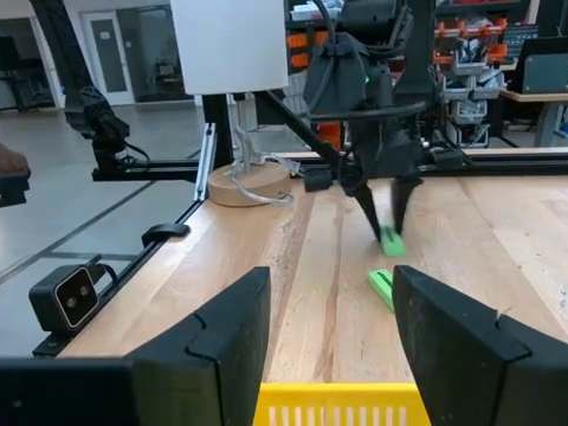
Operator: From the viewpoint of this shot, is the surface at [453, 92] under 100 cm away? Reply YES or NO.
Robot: NO
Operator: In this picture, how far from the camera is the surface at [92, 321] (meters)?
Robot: 0.364 m
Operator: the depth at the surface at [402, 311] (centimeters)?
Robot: 9.7 cm
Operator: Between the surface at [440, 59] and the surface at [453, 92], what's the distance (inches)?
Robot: 7.9 in
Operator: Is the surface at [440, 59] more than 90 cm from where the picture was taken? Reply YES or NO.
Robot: YES
